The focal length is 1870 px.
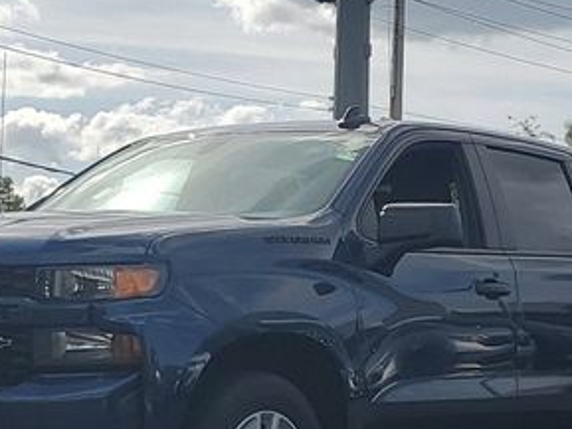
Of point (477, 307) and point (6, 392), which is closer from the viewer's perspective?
point (6, 392)

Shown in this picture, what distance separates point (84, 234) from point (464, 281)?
199cm

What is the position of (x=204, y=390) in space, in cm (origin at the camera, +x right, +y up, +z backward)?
(-30, -64, -682)

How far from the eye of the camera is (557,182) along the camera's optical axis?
920 centimetres

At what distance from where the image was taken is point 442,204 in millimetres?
7863

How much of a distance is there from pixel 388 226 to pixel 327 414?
812mm

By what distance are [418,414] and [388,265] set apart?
630mm

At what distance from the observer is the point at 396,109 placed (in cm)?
4079

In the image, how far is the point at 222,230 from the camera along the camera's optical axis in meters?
7.04

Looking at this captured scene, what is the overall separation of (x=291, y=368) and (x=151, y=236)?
91 centimetres

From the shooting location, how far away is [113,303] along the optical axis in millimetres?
6574

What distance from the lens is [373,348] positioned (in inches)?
295

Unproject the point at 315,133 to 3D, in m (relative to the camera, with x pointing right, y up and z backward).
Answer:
(0.13, 0.36, -8.29)

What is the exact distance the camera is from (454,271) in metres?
8.03

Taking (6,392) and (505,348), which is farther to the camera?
(505,348)

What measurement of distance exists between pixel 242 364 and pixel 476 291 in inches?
56.9

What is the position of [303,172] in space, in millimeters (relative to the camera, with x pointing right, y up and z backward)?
(75, 175, -7918)

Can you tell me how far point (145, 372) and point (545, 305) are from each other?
2601 mm

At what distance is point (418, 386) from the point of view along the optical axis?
25.3 feet

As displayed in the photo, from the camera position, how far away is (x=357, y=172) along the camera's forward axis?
25.7 feet
